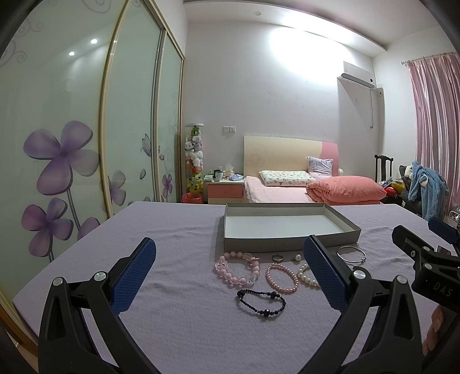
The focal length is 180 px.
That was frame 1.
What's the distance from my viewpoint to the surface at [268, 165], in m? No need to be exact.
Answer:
Looks like 2.4 m.
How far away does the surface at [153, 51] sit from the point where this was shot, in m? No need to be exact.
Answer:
Maybe 1.2 m.
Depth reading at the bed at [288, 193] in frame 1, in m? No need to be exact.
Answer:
I'd say 1.8 m.
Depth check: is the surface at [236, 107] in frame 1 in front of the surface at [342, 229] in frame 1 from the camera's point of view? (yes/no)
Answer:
no
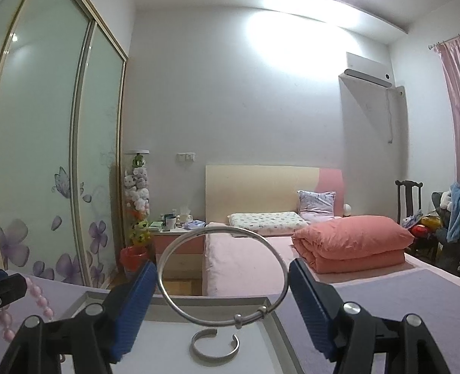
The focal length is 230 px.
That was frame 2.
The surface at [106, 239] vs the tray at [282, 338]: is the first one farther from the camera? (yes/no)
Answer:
yes
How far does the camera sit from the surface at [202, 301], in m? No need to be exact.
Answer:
The surface at [202, 301] sits about 0.3 m away.
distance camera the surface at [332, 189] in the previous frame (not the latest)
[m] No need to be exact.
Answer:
1.3 m from the camera.
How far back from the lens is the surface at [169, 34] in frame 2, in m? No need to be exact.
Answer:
The surface at [169, 34] in frame 2 sits about 2.2 m away.
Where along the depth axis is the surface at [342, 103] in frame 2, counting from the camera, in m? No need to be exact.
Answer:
The surface at [342, 103] in frame 2 sits about 2.4 m away.
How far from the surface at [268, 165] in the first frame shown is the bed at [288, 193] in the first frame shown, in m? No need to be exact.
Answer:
Straight line: 0.7 m.
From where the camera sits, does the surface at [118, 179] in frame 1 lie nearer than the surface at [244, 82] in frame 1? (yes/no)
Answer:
yes
